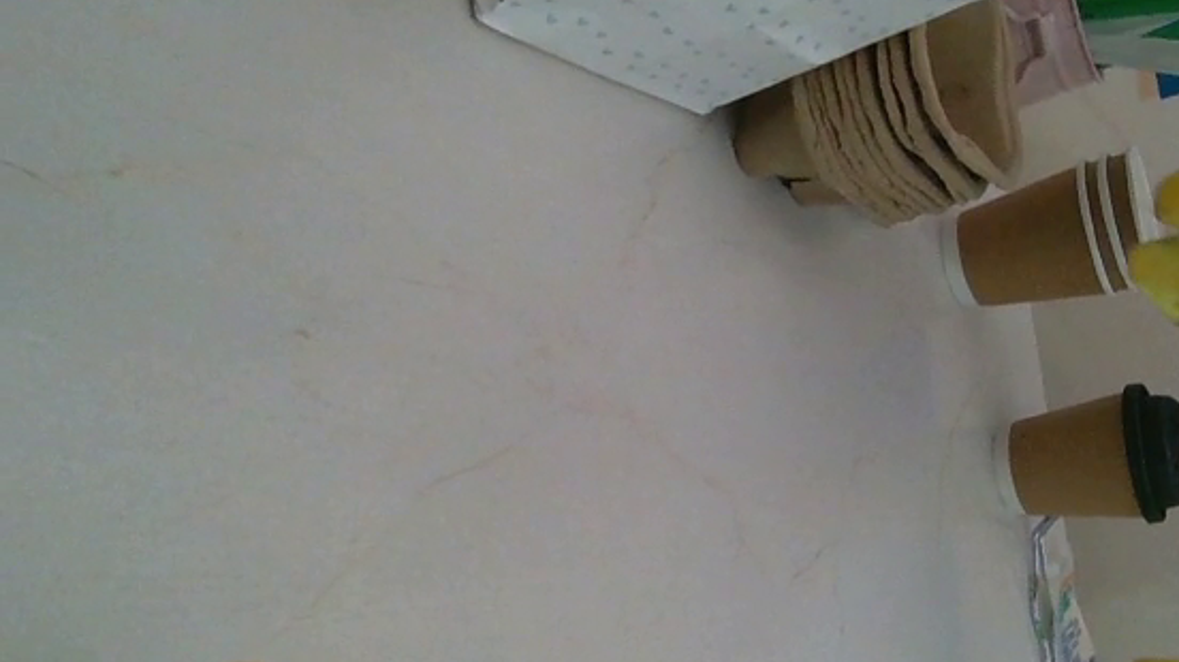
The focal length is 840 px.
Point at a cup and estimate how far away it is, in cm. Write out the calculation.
Pixel: (1103, 458)
Edge pixels: (1089, 402), (1089, 515)
Apparent size = 515 - 402 = 113 px
Actual size ≈ 7.3 cm
Depth = focal length * actual size / apparent size = 840 * 7.3 / 113 = 54.3 cm
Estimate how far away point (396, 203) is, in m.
0.199
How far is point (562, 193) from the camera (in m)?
0.250
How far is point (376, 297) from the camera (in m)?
0.191
